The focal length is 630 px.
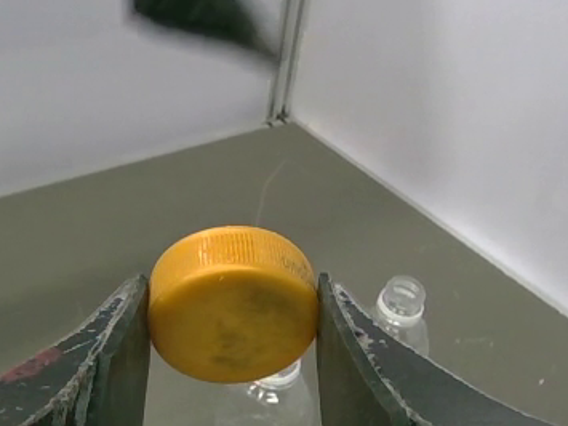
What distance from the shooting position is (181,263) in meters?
0.13

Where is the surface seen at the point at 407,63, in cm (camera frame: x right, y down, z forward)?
(17.3, -21.1, 88.9)

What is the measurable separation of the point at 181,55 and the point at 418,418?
0.92 meters

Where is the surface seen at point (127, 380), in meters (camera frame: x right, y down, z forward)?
(-0.024, 0.026, 0.097)

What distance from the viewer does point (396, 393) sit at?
8.4cm

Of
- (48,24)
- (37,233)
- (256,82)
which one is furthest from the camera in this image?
(256,82)

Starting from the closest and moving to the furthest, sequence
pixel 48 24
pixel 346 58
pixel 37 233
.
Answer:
pixel 37 233 < pixel 48 24 < pixel 346 58

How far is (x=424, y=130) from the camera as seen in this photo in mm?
894

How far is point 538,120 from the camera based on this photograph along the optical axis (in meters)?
0.76

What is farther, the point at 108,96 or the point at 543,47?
the point at 108,96

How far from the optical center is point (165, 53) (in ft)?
3.00

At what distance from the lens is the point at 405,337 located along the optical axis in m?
0.44

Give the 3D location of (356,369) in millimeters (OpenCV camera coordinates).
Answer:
(11, 23, 94)

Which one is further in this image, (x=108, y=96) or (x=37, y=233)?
(x=108, y=96)

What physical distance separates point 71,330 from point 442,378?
1.948 feet

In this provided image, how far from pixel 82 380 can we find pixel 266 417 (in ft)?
1.04

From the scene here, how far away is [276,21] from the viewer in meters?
1.01

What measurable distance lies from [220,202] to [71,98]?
0.836 feet

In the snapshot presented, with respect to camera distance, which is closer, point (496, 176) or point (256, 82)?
point (496, 176)

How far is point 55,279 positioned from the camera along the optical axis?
2.217 ft

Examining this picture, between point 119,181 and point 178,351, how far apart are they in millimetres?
735

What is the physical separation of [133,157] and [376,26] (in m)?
0.41

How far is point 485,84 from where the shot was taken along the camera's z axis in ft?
2.64
